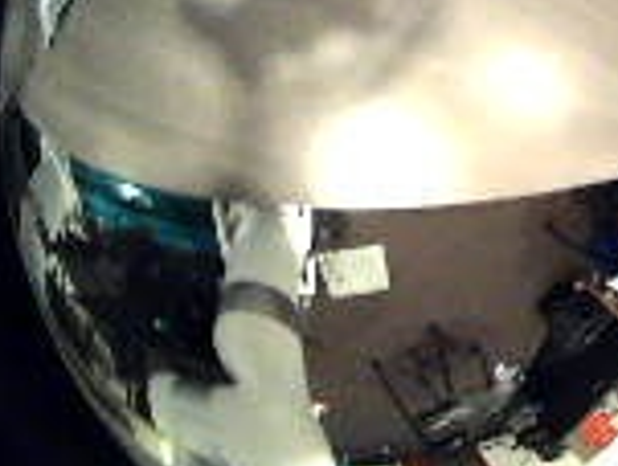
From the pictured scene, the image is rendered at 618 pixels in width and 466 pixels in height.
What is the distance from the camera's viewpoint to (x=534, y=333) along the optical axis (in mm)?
2106

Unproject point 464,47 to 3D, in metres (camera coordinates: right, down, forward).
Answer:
(0.128, -0.172, 0.237)

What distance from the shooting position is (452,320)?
6.092 ft

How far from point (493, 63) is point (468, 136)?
0.088 metres

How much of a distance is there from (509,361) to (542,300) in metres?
0.779

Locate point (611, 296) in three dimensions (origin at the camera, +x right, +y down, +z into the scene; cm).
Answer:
(190.5, 69.5, 160.2)

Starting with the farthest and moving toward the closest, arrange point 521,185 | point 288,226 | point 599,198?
point 599,198, point 288,226, point 521,185

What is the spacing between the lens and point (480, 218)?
1359mm

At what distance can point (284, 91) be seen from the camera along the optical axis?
0.969ft

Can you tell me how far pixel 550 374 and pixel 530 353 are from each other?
257mm

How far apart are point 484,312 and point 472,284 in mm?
336

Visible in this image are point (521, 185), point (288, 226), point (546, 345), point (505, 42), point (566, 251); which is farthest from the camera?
point (546, 345)

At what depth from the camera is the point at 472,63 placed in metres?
0.246

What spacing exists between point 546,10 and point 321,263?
4.567 feet

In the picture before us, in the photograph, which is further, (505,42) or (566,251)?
(566,251)

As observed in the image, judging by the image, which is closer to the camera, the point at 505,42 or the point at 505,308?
the point at 505,42

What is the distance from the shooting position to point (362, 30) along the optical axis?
9.74 inches

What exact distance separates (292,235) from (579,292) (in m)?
2.246

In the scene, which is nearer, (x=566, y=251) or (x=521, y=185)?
(x=521, y=185)

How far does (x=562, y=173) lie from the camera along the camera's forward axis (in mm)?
324

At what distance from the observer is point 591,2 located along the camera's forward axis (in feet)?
0.551

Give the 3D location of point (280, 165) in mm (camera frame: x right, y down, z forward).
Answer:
(-30, -63, 344)

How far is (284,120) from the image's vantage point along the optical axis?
313 mm
